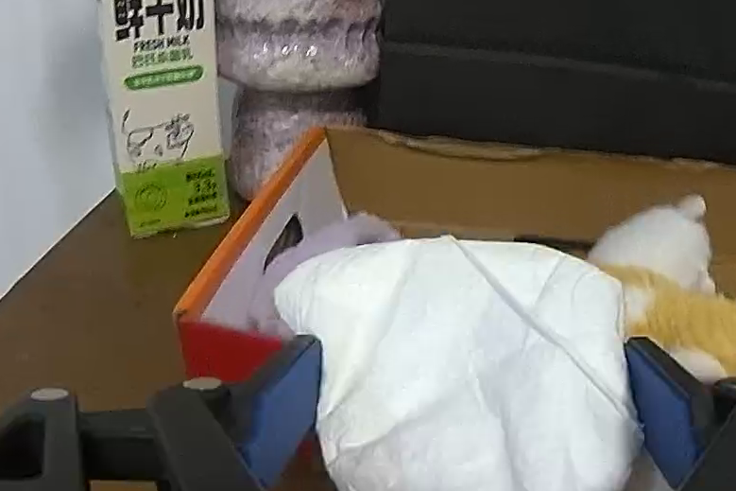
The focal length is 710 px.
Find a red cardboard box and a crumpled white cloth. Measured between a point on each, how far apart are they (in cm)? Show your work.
Red cardboard box: at (238, 281), depth ≈ 30.0 cm
Crumpled white cloth: at (467, 379), depth ≈ 13.7 cm
Gap in the image plane ≈ 10.4 cm
Depth gap = 30.0 − 13.7 = 16.3 cm
Straight-line distance = √(gap in the image plane² + depth gap²) = √(10.4² + 16.3²) = 19.3 cm
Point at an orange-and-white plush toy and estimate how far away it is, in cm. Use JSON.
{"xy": [688, 306], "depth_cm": 28.0}
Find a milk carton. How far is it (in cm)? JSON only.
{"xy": [161, 49], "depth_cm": 39.9}
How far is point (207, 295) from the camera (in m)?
0.266
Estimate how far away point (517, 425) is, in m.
0.130
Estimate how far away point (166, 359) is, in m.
0.328
